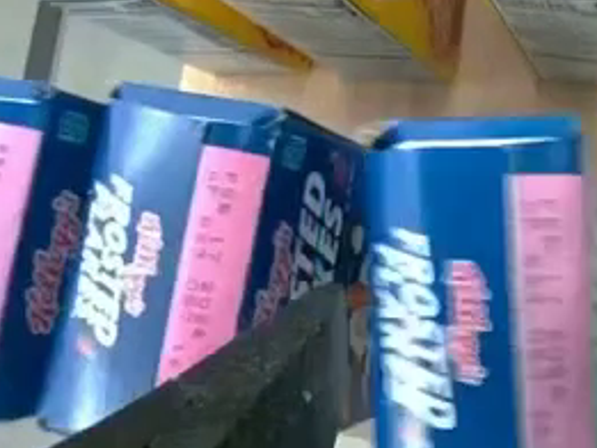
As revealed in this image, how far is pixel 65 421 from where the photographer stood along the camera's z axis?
154 millimetres

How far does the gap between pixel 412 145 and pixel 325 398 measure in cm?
5.2

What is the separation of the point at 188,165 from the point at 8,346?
0.057 meters

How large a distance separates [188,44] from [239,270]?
0.436ft

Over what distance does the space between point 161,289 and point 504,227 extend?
2.49 inches

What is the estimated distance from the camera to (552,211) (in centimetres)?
12.4

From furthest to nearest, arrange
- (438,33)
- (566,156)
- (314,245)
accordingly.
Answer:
(438,33) → (314,245) → (566,156)

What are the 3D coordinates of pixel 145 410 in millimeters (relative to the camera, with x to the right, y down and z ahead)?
(-14, 17, 73)

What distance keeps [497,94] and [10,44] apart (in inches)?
63.58

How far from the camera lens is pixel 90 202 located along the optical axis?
0.514 ft

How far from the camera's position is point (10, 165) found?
16.4 centimetres

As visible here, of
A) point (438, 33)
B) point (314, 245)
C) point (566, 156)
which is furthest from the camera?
point (438, 33)

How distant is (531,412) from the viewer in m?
0.123

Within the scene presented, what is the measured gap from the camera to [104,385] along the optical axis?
148 millimetres

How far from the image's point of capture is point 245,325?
5.60 inches

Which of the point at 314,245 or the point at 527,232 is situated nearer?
the point at 527,232

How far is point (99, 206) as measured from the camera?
15.3 centimetres

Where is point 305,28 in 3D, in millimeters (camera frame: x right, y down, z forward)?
(2, -54, 207)

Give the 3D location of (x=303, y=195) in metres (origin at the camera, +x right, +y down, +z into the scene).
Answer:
(0.002, -0.006, 0.152)

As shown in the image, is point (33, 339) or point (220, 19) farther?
point (220, 19)

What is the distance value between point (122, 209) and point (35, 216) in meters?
0.026

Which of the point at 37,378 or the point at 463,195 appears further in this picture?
the point at 37,378

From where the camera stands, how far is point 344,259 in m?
0.170
